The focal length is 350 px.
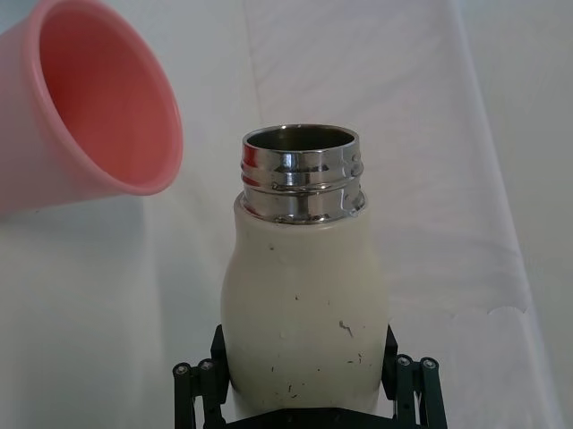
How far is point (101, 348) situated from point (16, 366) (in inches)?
1.77

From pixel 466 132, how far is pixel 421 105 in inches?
2.66

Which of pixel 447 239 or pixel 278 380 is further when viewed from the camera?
pixel 447 239

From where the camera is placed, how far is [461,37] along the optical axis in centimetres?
45.6

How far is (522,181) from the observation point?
1.700 ft

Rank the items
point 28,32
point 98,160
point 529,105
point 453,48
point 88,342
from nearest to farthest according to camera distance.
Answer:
point 28,32, point 98,160, point 88,342, point 453,48, point 529,105

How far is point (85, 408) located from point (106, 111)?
146 mm

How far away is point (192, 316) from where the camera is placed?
276 mm

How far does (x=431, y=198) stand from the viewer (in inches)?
17.72

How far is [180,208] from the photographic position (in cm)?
29.3

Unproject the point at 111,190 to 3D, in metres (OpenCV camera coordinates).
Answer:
(-0.059, -0.010, 0.116)

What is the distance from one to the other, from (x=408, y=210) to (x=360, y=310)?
360 millimetres

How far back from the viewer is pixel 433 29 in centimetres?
46.6

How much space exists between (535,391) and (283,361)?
41.7cm

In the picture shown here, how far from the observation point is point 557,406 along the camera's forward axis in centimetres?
39.8

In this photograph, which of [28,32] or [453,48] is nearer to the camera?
[28,32]

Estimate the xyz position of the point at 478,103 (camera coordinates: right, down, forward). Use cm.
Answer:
(24.0, -14.9, 44.4)

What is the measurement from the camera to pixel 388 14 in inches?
19.20

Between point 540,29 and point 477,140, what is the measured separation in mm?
252

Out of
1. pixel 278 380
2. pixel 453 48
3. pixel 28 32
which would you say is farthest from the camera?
pixel 453 48

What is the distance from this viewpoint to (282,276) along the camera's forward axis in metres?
0.119

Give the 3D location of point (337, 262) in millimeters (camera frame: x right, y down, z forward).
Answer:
(16, 14, 118)

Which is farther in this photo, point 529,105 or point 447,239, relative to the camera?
point 529,105
